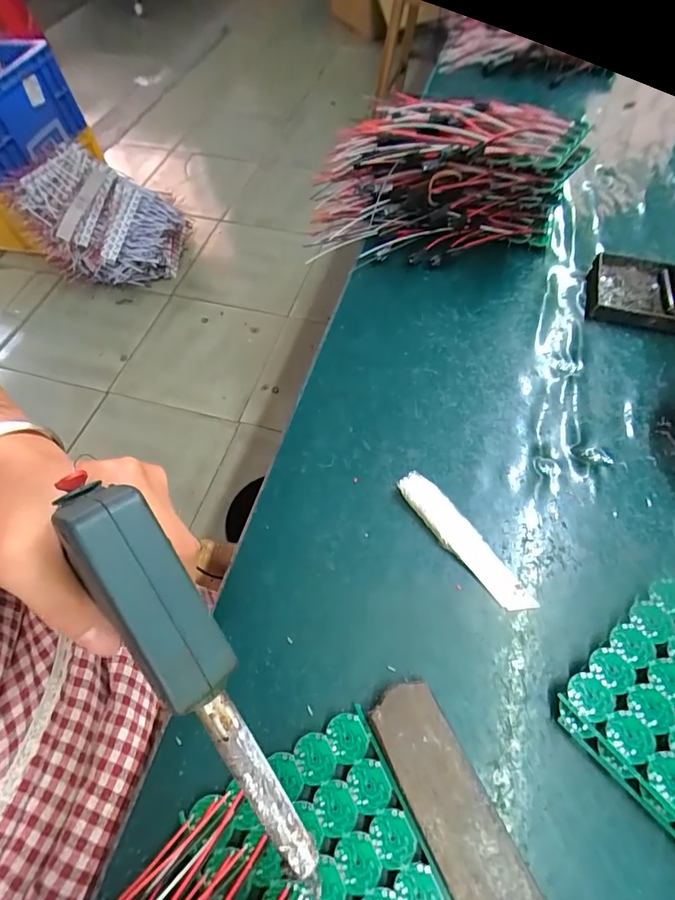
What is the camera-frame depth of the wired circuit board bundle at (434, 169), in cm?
39.0
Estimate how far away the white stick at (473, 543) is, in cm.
27.7
